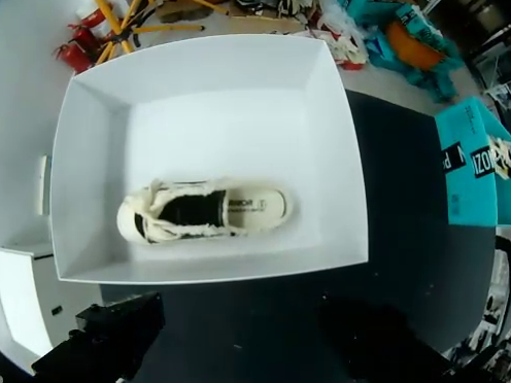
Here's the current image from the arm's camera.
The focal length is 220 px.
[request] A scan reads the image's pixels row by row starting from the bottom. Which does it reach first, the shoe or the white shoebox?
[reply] the shoe
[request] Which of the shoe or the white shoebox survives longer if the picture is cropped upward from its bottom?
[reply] the white shoebox
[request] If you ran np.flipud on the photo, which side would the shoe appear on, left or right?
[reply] left
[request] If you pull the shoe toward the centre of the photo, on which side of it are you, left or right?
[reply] right
